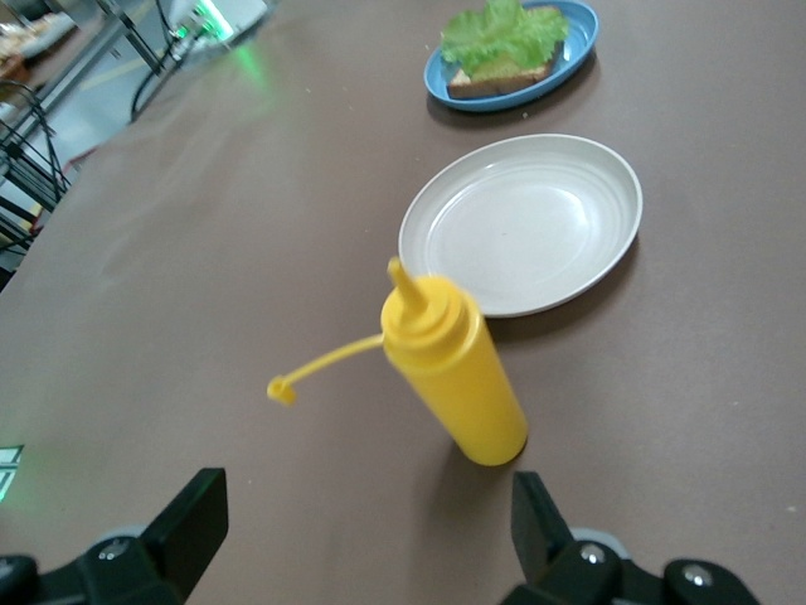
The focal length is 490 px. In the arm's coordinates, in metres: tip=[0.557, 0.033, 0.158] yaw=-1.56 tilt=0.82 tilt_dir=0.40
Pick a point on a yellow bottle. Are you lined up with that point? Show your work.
Yellow bottle: at (435, 339)
Going straight down, the gripper lands at: (487, 553)
Gap right in the picture ≈ 0.020 m (as if seen from straight overhead; perspective puts the point's pixel left of the landing spot)
Gap up in the picture ≈ 0.061 m
Picture right, in the arm's axes = (cos(yaw), sin(yaw)) = (cos(-1.56), sin(-1.56)) = (0.011, -1.000)
Picture up, in the arm's axes = (-sin(yaw), cos(yaw)) = (1.000, 0.011)
Move = gap right × picture right + gap up × picture up = 0.020 × (0.011, -1.000) + 0.061 × (1.000, 0.011) = (0.061, -0.019) m
Goal = tip + move = (0.557, 0.033) + (0.061, -0.019) = (0.618, 0.014) m
Distance to move = √(0.061² + (-0.019)²) = 0.064 m
Lined up (within 0.02 m)? 0.064 ≥ 0.02, so no
